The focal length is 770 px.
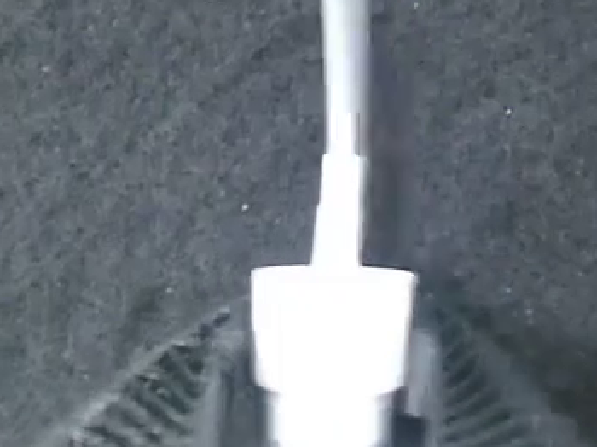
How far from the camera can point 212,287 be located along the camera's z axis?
0.129 m

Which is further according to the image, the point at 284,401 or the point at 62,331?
the point at 62,331

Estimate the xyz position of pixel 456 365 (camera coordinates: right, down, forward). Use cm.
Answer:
(2.2, 2.0, 10.7)

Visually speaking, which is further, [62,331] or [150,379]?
[62,331]

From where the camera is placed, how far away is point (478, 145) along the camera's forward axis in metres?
0.123

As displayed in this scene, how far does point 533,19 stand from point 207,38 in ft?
0.173

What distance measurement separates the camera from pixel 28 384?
0.135 meters

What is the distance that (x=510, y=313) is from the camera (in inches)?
4.80

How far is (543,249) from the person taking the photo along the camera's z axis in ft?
0.397

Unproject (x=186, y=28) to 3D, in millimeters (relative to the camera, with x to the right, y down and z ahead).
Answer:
(-19, -32, 129)

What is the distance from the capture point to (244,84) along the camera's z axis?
0.127 metres

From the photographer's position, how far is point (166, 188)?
0.130 metres

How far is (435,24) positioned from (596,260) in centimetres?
4.5

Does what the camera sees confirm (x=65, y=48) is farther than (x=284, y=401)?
Yes

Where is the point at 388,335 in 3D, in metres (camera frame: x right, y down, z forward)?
(0.013, 0.016, 0.109)

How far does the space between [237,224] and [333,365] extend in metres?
0.032

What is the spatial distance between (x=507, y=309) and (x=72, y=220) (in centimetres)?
7.4

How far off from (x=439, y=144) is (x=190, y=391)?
55mm

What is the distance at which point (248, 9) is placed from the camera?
12.7 centimetres

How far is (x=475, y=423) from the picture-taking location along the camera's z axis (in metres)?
0.096
